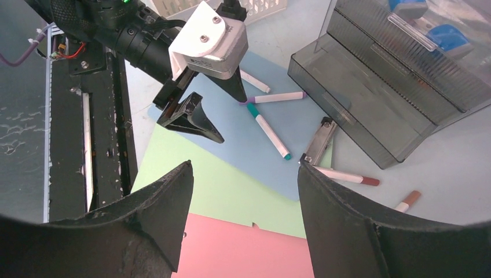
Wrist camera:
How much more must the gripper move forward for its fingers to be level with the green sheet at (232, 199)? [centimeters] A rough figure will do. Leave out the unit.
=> 9
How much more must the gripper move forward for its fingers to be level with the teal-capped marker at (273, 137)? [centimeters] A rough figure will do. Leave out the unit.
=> 18
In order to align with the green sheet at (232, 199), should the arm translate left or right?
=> left
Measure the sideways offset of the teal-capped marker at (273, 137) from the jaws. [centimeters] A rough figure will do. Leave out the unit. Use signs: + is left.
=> -5
